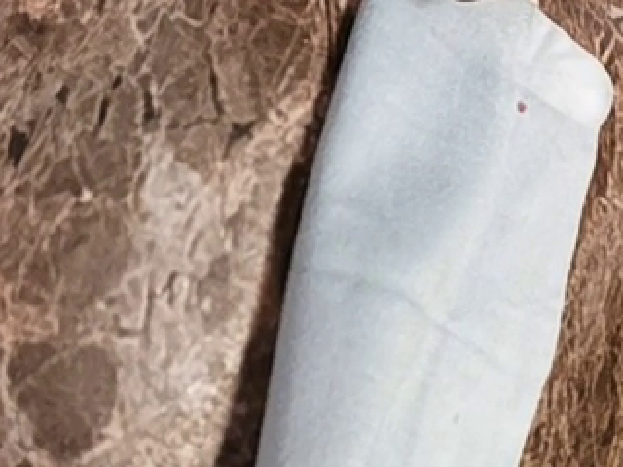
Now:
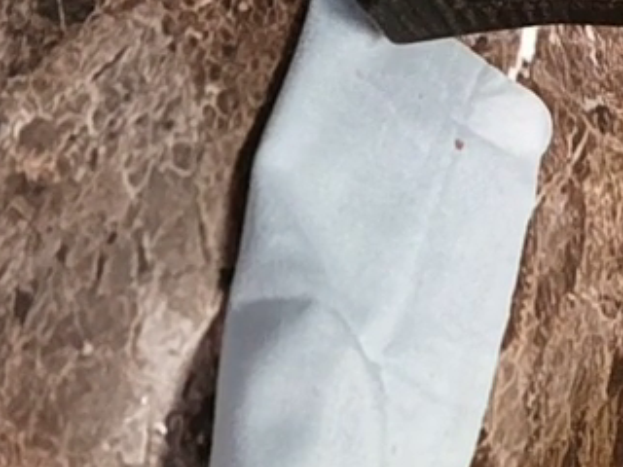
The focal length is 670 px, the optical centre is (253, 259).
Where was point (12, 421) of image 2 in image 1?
out of view
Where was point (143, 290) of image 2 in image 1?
[148, 139]
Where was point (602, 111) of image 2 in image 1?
out of view
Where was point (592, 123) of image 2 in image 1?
[619, 31]
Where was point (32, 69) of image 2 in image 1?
out of view
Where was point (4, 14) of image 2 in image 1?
out of view
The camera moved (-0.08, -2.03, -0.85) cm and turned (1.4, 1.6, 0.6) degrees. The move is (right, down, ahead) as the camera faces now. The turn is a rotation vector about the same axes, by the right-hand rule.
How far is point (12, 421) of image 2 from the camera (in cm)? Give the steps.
In image 1: out of view, so can't triangulate
Depth ≈ 9.4 cm
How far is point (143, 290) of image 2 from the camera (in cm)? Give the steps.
In image 1: (148, 139)
Lens distortion: small
Corrected for the turn = (148, 139) rotated by (-1.4, -1.6, -0.6) degrees = (128, 156)
Parallax in y = 156 - 290 = -134 px
Pixels from centre = 156 - 259 = -103 px
Depth = (focal length · move down - pixels from centre · move ahead) / parallax = (670 · (-2.03) - (-103) · (-0.85)) / (-134) = (-1360.1 - 87.55) / (-134) = -1447.65 / (-134) = 10.8 cm
